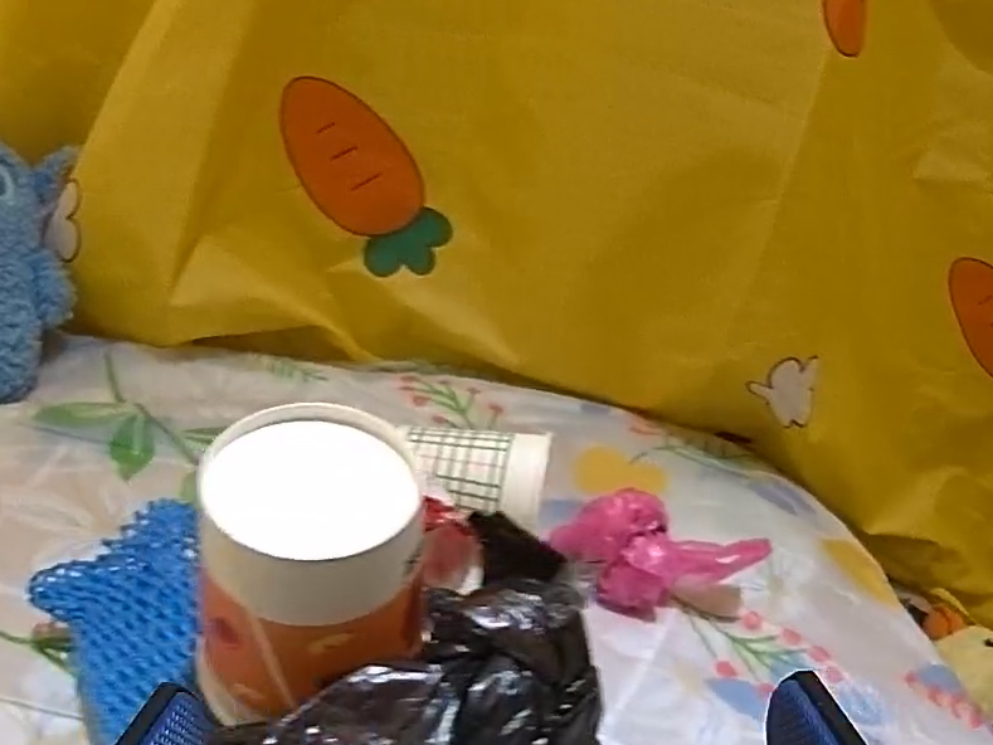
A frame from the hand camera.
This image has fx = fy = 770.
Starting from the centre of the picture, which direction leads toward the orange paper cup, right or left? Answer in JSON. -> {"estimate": "left"}
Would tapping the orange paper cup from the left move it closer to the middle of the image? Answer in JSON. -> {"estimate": "yes"}
